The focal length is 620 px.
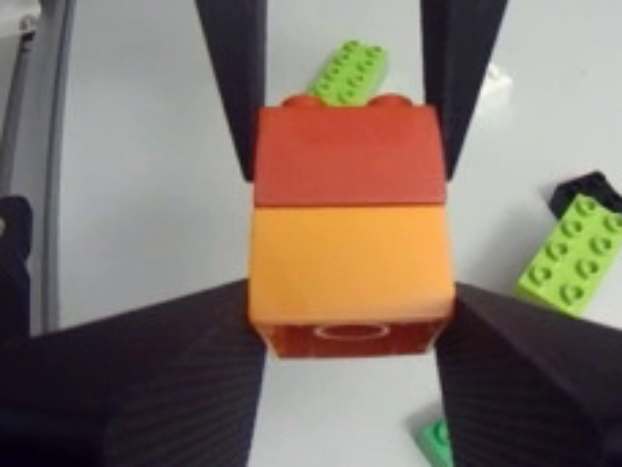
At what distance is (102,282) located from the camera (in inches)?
12.16

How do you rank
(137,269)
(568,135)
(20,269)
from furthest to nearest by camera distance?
(568,135), (137,269), (20,269)

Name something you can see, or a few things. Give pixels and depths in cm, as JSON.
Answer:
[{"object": "orange brick", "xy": [350, 277], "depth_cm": 10.3}]

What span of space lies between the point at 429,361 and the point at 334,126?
0.194 m

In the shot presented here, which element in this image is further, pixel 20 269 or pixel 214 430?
pixel 20 269

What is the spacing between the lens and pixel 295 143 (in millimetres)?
111

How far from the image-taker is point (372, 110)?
111 mm

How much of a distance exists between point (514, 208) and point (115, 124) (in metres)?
0.247

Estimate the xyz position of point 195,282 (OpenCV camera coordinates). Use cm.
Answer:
(-5.8, 2.6, 31.0)

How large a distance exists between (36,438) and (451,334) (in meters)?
0.073

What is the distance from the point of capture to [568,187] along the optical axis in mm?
317

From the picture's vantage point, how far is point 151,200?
1.119ft

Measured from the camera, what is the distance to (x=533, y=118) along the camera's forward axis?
1.235ft

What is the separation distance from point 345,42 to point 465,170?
0.457ft

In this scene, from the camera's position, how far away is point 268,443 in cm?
26.1

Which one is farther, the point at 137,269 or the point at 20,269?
the point at 137,269

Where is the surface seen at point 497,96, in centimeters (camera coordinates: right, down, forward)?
(11.8, -8.5, 37.4)

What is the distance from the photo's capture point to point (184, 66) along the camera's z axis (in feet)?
1.351
